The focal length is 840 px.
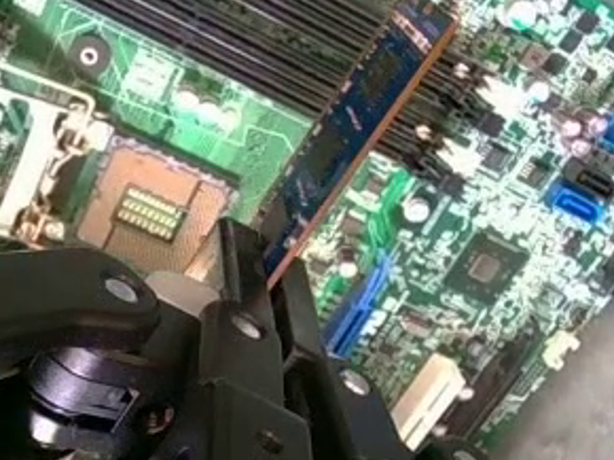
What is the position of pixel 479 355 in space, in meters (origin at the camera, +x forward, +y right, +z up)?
(0.306, 0.061, -0.045)

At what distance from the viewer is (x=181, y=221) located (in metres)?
0.270

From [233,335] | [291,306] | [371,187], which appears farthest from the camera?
[371,187]

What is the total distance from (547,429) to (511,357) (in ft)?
0.097

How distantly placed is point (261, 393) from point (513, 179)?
0.628 feet

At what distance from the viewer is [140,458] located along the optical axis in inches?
4.40

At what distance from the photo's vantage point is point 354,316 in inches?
11.17

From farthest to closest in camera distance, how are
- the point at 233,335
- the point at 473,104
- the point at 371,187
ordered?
1. the point at 371,187
2. the point at 473,104
3. the point at 233,335

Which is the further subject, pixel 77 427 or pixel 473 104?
pixel 473 104

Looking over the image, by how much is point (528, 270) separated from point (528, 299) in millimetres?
12

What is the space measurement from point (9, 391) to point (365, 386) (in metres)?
0.054

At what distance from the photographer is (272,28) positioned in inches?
9.79

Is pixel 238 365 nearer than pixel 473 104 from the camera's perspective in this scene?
Yes

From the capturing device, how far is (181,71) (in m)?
0.253

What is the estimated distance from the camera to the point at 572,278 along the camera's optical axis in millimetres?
298

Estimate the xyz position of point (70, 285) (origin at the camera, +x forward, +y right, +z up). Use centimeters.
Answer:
(10.6, -3.1, -0.7)

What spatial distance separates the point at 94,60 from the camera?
24.6 cm

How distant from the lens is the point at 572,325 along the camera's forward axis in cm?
30.6

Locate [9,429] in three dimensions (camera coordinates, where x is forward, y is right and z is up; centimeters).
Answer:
(10.2, -3.8, -2.5)

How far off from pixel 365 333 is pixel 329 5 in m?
0.113

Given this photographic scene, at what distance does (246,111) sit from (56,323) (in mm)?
169

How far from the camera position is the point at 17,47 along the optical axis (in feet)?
0.794

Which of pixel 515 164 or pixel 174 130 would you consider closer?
pixel 174 130
